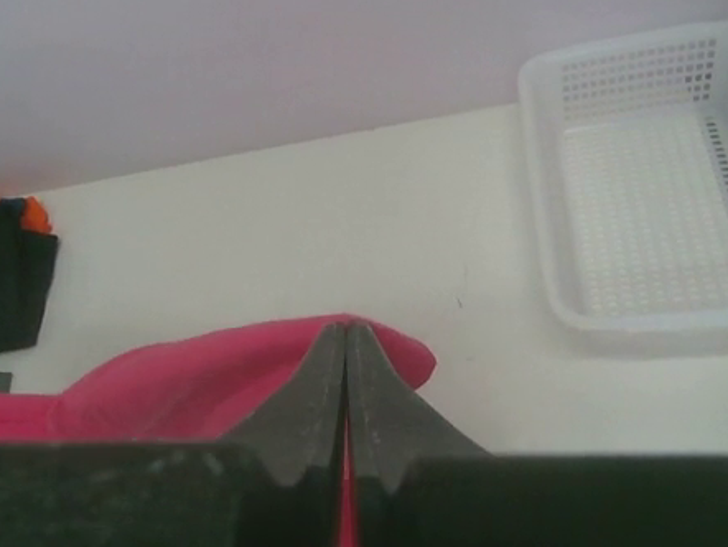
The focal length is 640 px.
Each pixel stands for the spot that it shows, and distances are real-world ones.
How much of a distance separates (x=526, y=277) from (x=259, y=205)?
385mm

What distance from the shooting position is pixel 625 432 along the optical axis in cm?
61.8

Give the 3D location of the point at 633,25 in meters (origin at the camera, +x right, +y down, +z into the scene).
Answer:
(0.313, -0.288, 0.741)

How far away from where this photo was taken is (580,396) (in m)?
0.65

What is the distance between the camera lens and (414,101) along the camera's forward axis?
2.815 feet

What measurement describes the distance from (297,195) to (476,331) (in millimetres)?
327

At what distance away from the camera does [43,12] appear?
29.17 inches

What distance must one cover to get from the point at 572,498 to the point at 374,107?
86.9 cm

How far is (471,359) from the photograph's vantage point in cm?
69.8

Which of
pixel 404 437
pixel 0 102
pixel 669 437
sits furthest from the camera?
pixel 0 102

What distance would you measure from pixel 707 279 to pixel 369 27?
18.36 inches

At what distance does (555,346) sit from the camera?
0.68 m

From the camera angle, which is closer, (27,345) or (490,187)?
(490,187)

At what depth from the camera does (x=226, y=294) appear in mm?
839

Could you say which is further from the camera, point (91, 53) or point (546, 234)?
point (91, 53)

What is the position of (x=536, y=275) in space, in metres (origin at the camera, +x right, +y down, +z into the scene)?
(0.193, 0.002, 0.724)

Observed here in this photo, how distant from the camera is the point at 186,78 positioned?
82.8cm

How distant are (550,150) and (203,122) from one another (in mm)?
478

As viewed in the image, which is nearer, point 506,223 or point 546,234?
point 546,234

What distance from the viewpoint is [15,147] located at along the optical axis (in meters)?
0.96

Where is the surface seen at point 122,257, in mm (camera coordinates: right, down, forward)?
(-352, -23, 929)

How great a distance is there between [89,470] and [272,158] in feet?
3.04

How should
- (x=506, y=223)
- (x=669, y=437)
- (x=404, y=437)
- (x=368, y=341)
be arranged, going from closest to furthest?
(x=404, y=437) → (x=368, y=341) → (x=669, y=437) → (x=506, y=223)
